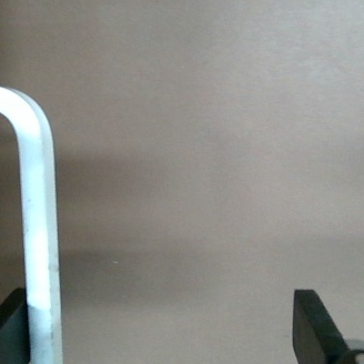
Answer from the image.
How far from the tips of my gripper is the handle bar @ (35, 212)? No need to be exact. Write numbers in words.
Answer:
Three inches.
